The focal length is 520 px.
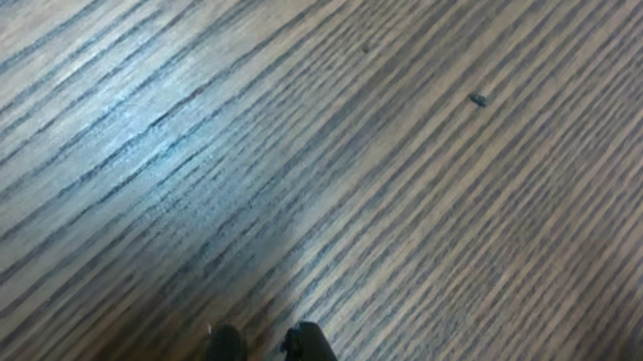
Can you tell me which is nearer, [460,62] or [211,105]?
[211,105]

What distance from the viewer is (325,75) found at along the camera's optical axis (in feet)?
0.397

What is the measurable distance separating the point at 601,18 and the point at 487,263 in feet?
0.253

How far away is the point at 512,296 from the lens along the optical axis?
12.7cm

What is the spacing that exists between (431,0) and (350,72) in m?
0.030

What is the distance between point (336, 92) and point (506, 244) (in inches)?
2.13

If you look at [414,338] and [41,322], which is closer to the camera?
[41,322]

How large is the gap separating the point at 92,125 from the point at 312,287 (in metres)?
0.058

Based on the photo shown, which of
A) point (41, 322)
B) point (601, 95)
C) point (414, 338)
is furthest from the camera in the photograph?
point (601, 95)

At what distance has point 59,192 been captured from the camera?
0.326 feet

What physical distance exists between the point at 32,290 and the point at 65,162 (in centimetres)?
2.6

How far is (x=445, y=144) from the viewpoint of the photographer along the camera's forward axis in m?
0.128

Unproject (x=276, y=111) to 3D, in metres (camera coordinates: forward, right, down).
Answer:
(0.116, -0.010, -0.016)

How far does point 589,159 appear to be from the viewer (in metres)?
0.139

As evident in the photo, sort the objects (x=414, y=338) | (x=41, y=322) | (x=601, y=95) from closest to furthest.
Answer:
1. (x=41, y=322)
2. (x=414, y=338)
3. (x=601, y=95)

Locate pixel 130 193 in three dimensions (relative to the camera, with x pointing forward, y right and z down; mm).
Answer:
(104, -40, 3)

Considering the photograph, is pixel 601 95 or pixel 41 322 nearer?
pixel 41 322

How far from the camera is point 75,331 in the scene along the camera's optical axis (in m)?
0.096

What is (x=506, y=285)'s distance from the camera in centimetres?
12.7

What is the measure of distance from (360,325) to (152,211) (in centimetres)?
5.1

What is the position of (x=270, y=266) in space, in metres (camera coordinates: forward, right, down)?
(0.110, -0.011, 0.018)

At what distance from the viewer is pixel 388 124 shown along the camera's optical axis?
0.124m

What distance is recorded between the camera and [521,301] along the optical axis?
0.127 m
